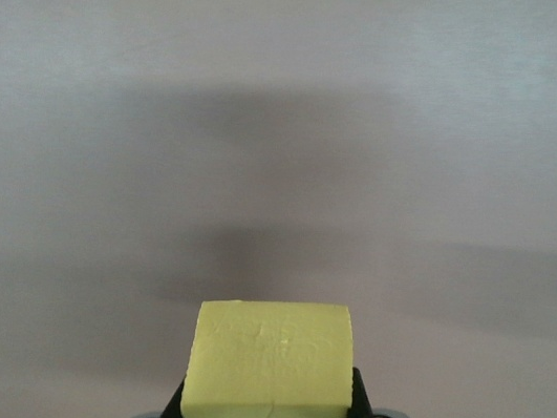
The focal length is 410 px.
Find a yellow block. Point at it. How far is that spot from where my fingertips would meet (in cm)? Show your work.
Where the fingertips would meet: at (273, 384), depth ≈ 16.4 cm
Yellow block: at (266, 398), depth ≈ 12.1 cm
Ahead = object depth - fingertip depth = 12.1 - 16.4 = -4.3 cm
Right of the fingertips ≈ 0.1 cm
Down from the fingertips ≈ -1.2 cm
Total distance = √(ahead² + right² + down²) = √((-4.3)² + 0.1² + (-1.2)²) = 4.5 cm
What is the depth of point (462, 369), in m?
0.33
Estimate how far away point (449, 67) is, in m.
0.26
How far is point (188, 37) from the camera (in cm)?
27.7
